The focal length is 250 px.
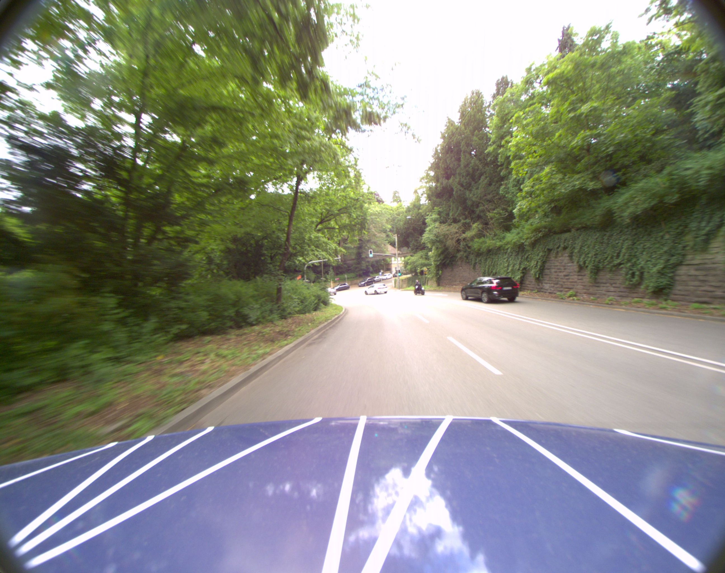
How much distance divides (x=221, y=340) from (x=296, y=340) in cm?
213

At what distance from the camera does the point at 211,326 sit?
7239 mm

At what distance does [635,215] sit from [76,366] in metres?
16.6

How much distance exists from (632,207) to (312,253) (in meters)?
15.3

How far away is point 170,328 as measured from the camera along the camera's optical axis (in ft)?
22.1

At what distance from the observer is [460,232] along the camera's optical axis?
85.9 ft

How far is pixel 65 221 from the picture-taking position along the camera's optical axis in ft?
16.1

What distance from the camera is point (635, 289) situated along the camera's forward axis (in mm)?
10809

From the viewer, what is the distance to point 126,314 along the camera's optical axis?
19.3 feet

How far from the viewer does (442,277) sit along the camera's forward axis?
31.2m

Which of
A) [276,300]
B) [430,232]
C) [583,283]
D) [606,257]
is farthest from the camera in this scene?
[430,232]

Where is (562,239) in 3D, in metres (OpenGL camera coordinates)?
(11.75, 2.94, -15.09)

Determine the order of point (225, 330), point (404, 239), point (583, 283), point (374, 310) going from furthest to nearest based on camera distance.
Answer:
1. point (404, 239)
2. point (374, 310)
3. point (583, 283)
4. point (225, 330)

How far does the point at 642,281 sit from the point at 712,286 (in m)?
2.13

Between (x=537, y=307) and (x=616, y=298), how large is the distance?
3.03m

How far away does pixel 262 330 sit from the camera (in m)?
8.86

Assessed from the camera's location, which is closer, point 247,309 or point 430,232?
point 247,309

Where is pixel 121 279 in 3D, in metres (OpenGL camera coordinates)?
(-5.47, 0.23, -5.75)

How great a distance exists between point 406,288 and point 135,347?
33305mm

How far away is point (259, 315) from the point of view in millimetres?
9302

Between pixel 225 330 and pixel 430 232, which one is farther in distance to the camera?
pixel 430 232

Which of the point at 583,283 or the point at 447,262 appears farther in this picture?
the point at 447,262

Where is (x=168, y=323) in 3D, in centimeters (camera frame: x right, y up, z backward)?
(-430, -75, -560)
